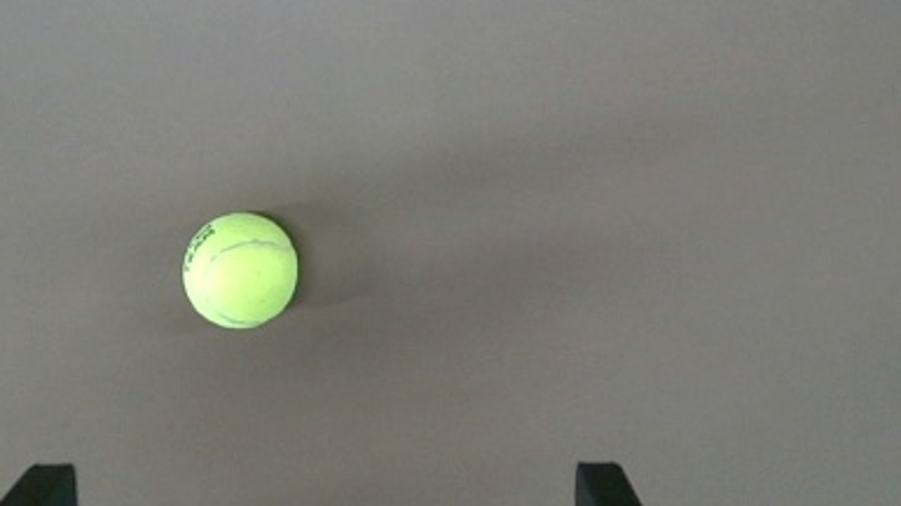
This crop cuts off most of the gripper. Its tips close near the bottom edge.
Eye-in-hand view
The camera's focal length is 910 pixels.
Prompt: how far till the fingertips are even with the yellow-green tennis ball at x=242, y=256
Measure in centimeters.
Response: 33.5 cm.

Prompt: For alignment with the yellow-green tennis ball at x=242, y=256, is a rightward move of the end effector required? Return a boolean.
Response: False

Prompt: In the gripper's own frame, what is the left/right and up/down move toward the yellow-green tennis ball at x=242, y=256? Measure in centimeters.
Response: 7.0 cm to the left, then 2.9 cm down.

